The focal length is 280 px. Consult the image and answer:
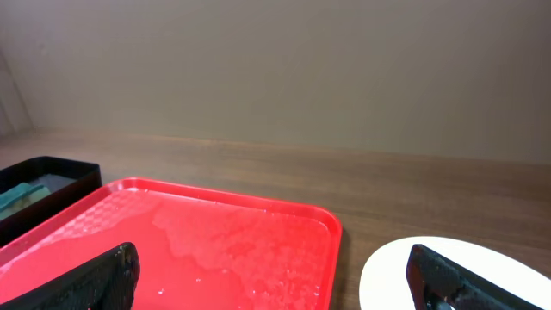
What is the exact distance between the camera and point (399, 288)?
0.944 feet

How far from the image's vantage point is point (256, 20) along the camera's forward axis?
1.840 feet

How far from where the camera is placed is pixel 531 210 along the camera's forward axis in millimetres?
404

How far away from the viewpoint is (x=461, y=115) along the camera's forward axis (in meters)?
0.532

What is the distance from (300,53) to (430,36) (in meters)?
0.236

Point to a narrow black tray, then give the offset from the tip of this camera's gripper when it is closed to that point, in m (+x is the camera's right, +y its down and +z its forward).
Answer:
[41,172], offset (-0.465, 0.003, 0.461)

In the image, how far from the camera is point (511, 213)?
1.310ft

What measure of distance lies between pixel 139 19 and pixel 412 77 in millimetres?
602

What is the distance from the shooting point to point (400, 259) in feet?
1.017

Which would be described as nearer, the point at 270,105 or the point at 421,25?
the point at 421,25

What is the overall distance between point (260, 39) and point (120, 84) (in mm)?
401

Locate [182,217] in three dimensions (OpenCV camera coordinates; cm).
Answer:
(-13.5, 9.5, 41.8)

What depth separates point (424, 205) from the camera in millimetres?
426

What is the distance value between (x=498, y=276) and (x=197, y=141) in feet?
2.012

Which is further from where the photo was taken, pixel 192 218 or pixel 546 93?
pixel 546 93

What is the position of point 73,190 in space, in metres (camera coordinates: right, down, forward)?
(-0.323, 0.060, 0.449)

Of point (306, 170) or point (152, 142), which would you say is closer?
point (306, 170)

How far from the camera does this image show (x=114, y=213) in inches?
17.10
